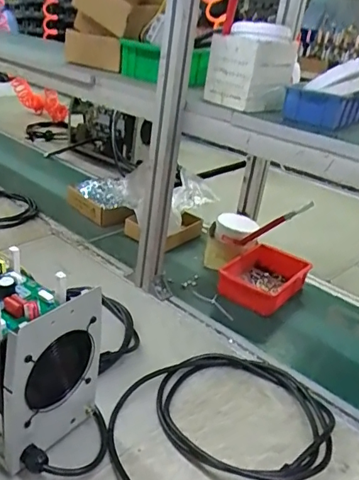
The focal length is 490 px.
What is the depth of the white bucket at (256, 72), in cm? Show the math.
Endpoints: (207, 67), (294, 67)
True span: about 14.5 cm
Span in pixels = 294 - 207 = 87 px
Distance = focal length * true span / span in pixels = 490 * 14.5 / 87 = 81.7 cm
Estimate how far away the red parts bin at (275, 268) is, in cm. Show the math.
Endpoints: (228, 262), (296, 293)
True span: about 16.2 cm
Span in pixels = sqrt((296 - 228)^2 + (293 - 262)^2) = 75 px
Distance = focal length * true span / span in pixels = 490 * 16.2 / 75 = 105.8 cm
